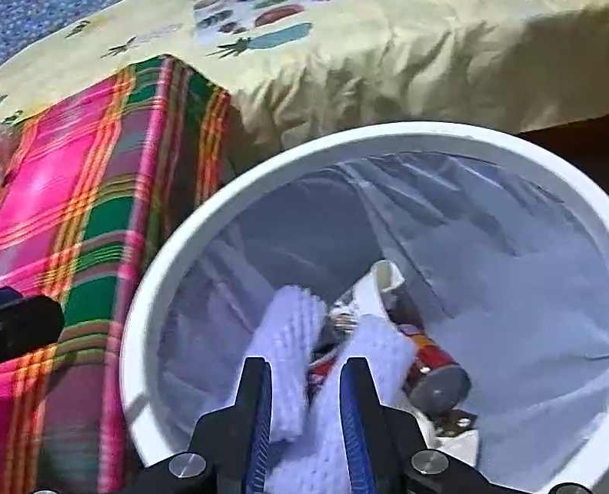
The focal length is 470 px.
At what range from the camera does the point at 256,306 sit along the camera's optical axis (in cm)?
29.2

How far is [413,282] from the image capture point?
0.323 metres

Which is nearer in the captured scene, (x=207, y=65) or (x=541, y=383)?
(x=541, y=383)

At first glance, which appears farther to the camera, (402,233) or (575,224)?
(402,233)

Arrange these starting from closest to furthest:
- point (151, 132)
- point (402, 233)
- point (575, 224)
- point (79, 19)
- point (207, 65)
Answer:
point (575, 224) < point (402, 233) < point (151, 132) < point (207, 65) < point (79, 19)

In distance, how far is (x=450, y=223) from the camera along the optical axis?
0.946ft

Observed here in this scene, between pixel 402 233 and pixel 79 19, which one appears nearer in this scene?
pixel 402 233

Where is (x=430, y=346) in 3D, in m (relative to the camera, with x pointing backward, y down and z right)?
(-0.294, 0.064, 0.081)

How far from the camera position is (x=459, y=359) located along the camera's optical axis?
0.300m

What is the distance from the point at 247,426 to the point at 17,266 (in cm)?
28.7

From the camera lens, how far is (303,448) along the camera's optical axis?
0.728 ft

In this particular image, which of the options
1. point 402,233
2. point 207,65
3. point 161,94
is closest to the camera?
point 402,233

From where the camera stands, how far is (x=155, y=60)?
507mm

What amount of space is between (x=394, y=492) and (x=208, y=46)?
790 mm

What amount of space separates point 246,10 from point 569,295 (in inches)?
33.02

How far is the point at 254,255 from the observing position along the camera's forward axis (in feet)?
0.947

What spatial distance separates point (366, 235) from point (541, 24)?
0.466 meters

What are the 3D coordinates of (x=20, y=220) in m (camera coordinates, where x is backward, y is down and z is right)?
(-0.347, -0.024, -0.238)

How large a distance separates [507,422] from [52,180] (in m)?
0.398

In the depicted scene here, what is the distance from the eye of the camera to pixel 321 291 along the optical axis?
32.6 centimetres

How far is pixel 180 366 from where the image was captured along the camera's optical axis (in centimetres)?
22.3

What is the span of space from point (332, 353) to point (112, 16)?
4.354ft

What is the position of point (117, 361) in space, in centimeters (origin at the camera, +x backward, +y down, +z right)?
(-22.4, 5.8, -9.5)
